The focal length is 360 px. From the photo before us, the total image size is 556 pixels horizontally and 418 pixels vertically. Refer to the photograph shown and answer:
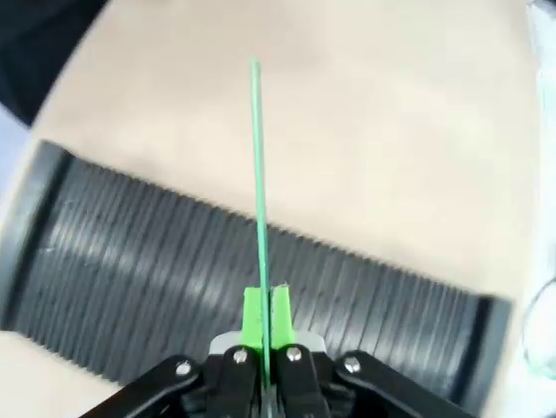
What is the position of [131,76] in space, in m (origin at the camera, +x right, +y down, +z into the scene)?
(-0.158, -0.143, 0.351)

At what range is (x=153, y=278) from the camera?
0.951ft

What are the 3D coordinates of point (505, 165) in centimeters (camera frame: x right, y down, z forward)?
(28.2, -5.4, 38.5)

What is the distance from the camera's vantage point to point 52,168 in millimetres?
277

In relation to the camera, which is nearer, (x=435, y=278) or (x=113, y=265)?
(x=113, y=265)

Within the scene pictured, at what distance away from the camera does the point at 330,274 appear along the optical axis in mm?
310

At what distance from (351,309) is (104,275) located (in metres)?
0.218

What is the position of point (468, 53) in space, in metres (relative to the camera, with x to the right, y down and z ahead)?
(0.260, -0.211, 0.414)

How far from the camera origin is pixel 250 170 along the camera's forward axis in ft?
1.129

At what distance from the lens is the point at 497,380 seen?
0.327 m

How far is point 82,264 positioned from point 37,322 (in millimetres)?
72

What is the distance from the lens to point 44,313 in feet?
0.881

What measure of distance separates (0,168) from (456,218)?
5.251 ft

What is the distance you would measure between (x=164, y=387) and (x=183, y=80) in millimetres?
331

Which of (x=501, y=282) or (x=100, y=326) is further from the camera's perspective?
(x=501, y=282)

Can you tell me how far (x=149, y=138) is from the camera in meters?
0.339

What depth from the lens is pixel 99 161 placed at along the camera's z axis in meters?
0.328

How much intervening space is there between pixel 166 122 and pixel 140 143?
0.110 feet

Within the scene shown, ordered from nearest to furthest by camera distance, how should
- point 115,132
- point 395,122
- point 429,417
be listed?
point 429,417, point 115,132, point 395,122

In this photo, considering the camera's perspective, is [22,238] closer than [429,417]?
No

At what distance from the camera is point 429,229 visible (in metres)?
0.354

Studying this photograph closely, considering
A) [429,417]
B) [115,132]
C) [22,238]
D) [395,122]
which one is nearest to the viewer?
[429,417]

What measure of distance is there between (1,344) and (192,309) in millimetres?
211
